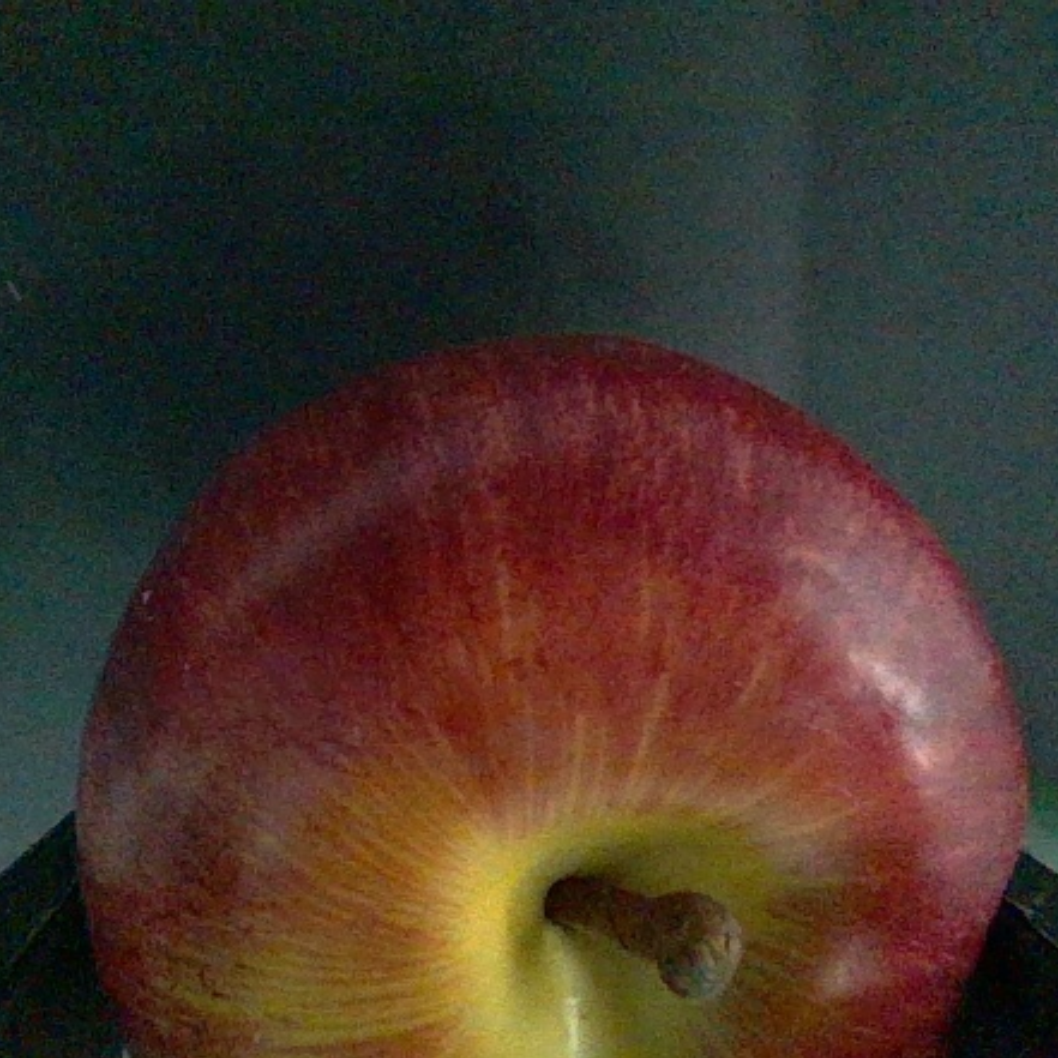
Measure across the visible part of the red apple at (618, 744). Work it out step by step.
Actual size ~ 7.2 cm
Edges: (85, 744), (1023, 744)
Size in pixels = 1023 - 85 = 938 px
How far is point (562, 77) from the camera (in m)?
0.183
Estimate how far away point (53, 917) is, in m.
0.071
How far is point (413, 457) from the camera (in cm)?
6.4
